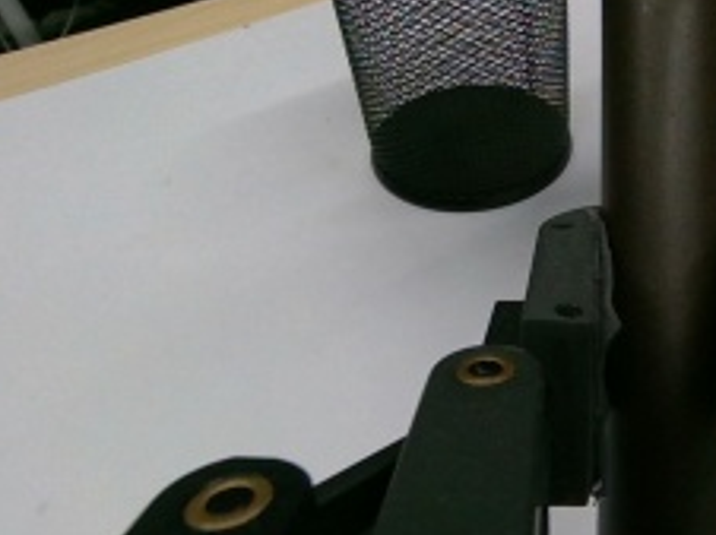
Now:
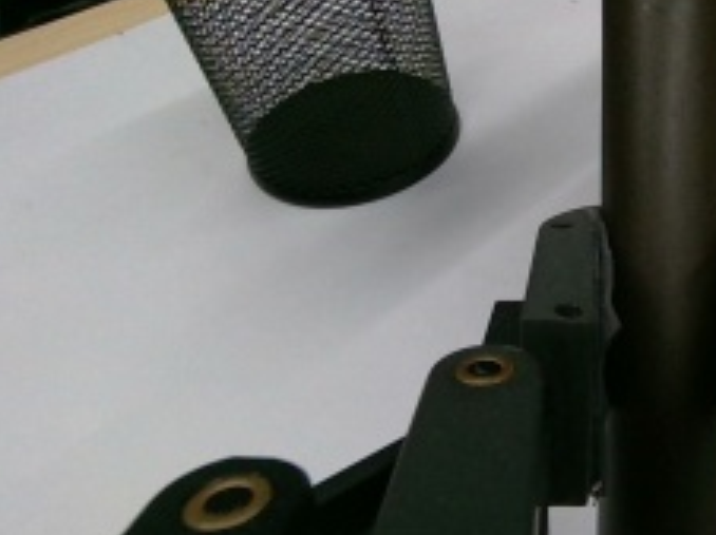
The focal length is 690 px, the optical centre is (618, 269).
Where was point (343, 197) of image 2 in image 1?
[464, 203]
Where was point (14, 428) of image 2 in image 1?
[158, 391]
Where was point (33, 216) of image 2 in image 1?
[167, 193]
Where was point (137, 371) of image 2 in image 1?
[268, 349]
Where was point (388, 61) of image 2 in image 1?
[515, 78]
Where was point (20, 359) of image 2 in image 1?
[161, 326]
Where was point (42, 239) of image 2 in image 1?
[176, 215]
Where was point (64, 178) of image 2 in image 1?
[194, 160]
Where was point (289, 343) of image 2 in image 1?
[410, 336]
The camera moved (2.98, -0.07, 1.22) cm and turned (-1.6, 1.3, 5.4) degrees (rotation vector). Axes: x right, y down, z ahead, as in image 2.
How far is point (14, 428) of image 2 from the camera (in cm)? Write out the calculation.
Same point in image 1: (158, 391)
Lens distortion: small
With the camera's turn undone = (158, 391) rotated by (1.6, -1.3, -5.4) degrees = (151, 417)
Parallax in x = 151 - 14 = 137 px
Pixels from centre = 151 - 618 = -467 px
Depth = (focal length * move right - pixels from centre * move ahead) / parallax = (690 * 2.98 - (-467) * 1.22) / 137 = (2056.2 - (-569.74)) / 137 = 2625.94 / 137 = 19.2 cm
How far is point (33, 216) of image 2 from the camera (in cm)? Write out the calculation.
Same point in image 1: (167, 193)
Lens distortion: too large to triangulate
Depth by eye ~ 25.1 cm
